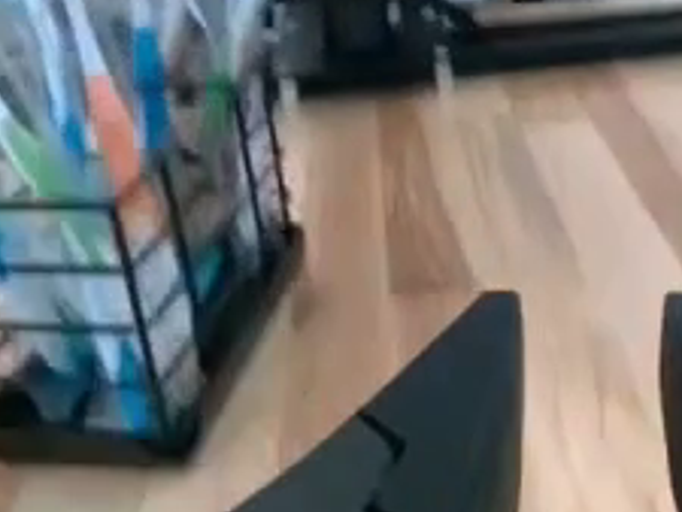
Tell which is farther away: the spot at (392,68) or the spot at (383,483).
spot at (392,68)
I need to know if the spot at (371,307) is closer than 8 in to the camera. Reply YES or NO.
NO.
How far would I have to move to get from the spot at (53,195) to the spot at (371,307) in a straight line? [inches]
6.2
